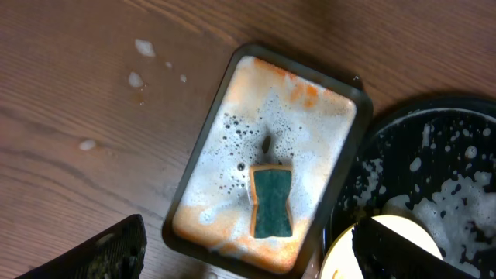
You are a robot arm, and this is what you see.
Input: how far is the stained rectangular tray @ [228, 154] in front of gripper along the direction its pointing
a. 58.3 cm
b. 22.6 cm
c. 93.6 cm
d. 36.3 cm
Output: b
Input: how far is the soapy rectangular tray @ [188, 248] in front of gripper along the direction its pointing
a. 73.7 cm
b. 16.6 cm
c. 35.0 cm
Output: b
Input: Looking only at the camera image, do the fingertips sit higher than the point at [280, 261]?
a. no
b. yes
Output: b
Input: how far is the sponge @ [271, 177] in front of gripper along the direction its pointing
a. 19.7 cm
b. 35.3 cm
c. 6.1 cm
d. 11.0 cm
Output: a
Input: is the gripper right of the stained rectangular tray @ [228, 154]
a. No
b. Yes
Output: b
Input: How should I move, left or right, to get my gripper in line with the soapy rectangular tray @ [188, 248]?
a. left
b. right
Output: a
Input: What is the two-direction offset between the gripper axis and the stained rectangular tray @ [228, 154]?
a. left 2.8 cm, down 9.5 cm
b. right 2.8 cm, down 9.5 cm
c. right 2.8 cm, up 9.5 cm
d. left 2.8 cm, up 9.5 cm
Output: a
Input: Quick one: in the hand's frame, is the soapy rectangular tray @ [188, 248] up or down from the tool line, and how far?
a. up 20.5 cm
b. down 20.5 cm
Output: b
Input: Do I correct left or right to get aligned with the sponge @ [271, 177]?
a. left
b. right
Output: b
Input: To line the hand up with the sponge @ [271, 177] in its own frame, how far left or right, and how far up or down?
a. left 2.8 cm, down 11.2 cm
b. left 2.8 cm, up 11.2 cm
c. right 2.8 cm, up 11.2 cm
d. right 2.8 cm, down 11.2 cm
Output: d
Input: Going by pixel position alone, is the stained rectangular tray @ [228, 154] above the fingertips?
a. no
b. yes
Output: b
